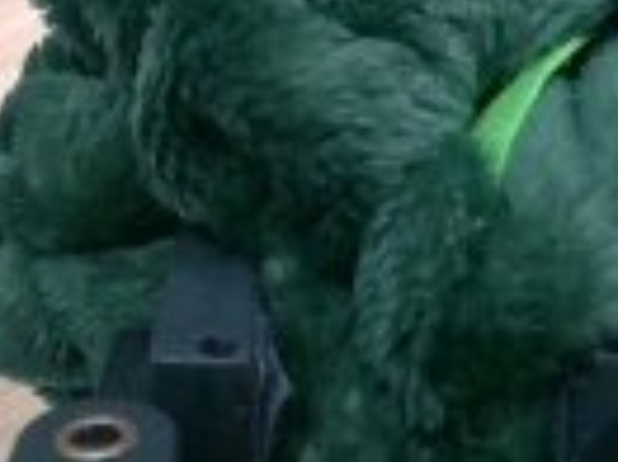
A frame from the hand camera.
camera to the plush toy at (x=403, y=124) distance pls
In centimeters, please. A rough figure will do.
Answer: 7 centimeters.
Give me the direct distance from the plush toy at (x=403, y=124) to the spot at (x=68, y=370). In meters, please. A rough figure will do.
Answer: 0.05 meters.
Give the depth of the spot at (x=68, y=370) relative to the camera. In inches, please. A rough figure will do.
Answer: 4 inches.
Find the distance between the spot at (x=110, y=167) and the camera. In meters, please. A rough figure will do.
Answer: 0.09 meters.
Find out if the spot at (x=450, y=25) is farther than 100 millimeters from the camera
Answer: No.
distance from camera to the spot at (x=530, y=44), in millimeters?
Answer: 77 millimeters.
